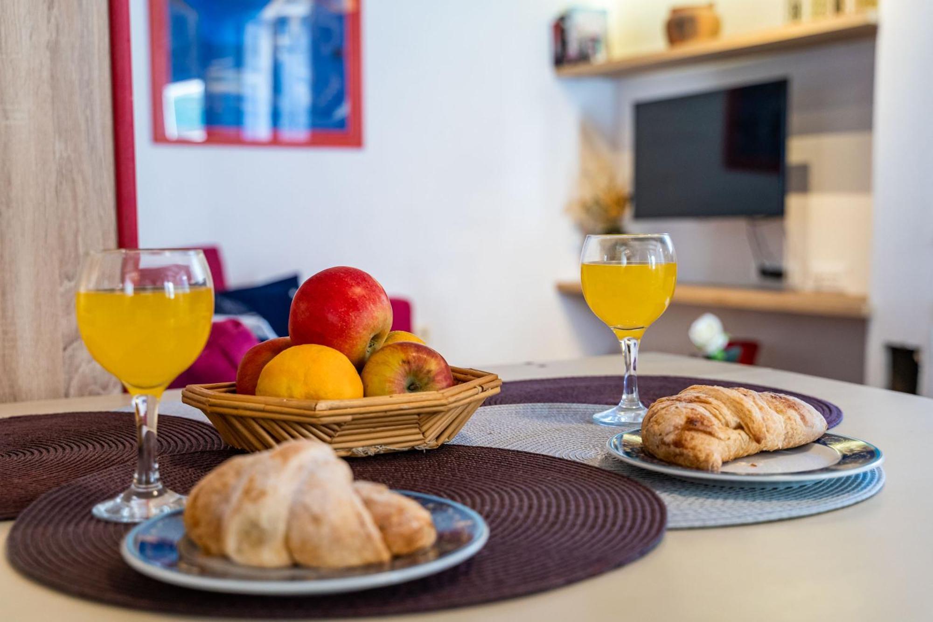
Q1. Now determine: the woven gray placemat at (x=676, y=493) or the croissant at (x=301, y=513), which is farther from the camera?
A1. woven gray placemat

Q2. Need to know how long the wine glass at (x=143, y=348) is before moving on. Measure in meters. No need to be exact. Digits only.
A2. 0.17

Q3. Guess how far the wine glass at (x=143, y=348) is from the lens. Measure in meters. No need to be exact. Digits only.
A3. 0.95

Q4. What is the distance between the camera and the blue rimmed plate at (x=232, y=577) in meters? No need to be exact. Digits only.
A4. 0.79

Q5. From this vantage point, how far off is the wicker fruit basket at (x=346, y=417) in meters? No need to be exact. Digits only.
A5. 1.03

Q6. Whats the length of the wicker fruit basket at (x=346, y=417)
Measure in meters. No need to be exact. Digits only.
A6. 0.22

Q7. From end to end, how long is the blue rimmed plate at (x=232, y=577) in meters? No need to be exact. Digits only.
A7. 0.19

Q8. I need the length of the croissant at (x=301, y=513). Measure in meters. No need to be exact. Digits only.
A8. 0.13

